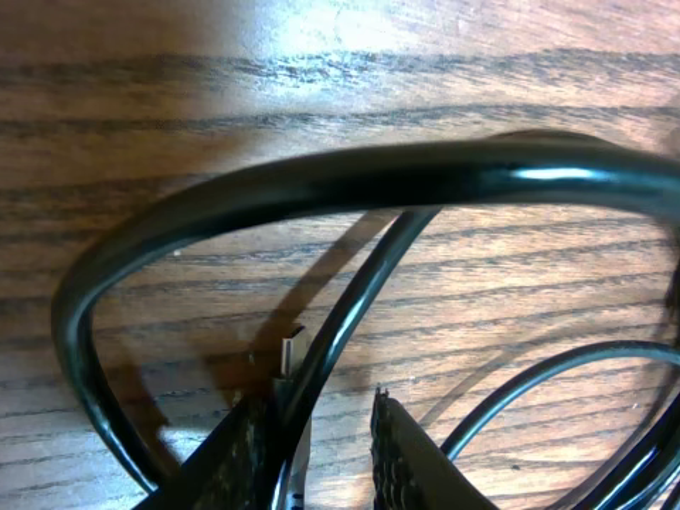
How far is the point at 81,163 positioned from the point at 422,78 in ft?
0.19

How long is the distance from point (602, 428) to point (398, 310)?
3.47 inches

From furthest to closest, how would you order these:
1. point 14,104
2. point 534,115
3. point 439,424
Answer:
point 439,424, point 534,115, point 14,104

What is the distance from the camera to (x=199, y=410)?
0.297ft

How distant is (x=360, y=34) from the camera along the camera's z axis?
0.08m

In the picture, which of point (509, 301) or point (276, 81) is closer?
point (276, 81)

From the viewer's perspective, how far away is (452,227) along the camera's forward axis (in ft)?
0.31

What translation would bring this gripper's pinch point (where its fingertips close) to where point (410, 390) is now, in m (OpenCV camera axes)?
(0.020, -0.002, 0.013)

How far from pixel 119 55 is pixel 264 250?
3.8 centimetres

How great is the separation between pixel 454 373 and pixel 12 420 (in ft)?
0.30

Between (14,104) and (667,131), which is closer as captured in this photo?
(14,104)

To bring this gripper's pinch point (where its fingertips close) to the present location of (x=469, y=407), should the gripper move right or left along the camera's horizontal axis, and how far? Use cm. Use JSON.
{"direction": "right", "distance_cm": 3.7}

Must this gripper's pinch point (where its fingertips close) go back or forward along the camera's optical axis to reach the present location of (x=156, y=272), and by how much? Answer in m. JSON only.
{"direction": "back", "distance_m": 0.017}

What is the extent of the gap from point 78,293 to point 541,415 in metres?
0.12

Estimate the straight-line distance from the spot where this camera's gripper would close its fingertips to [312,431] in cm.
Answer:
0.9

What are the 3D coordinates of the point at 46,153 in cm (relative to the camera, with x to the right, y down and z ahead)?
(-4.4, -1.5, 6.6)

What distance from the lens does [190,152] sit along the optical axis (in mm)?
73

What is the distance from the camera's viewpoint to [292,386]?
0.09 meters

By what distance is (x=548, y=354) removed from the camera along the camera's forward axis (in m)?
0.12

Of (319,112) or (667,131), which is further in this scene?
(667,131)

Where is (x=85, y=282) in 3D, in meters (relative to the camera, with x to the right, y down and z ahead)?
(-0.040, 0.004, 0.071)

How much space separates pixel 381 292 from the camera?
95mm

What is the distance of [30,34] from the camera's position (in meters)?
0.06

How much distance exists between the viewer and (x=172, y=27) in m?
0.07

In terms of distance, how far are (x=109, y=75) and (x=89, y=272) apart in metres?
0.03

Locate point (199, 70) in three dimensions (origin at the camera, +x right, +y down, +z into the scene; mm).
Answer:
(-22, -28, 69)

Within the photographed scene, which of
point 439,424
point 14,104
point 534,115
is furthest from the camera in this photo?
point 439,424
